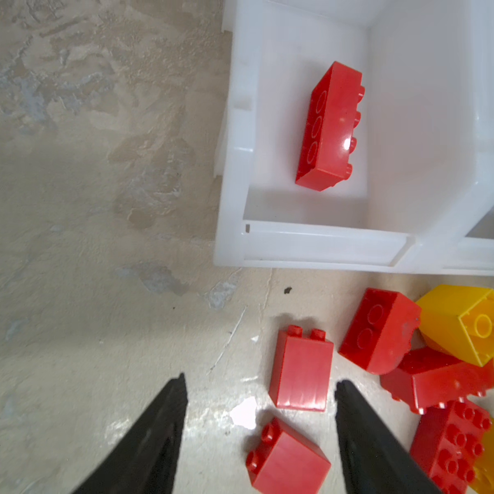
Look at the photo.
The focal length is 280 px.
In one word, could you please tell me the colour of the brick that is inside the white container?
Red

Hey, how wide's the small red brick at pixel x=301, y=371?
35 mm

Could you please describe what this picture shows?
A dark two-fingered gripper is positioned over a worn grey surface with red and yellow toy bricks, next to a white plastic container that has a red brick inside.

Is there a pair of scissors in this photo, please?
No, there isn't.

